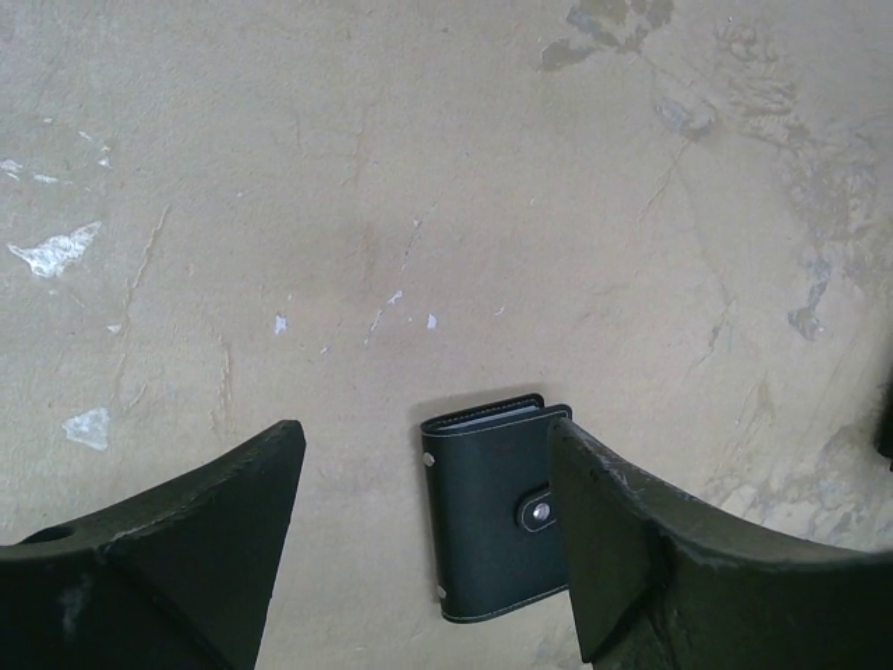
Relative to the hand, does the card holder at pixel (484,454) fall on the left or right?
right
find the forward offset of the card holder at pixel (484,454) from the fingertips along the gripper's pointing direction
0.056 meters
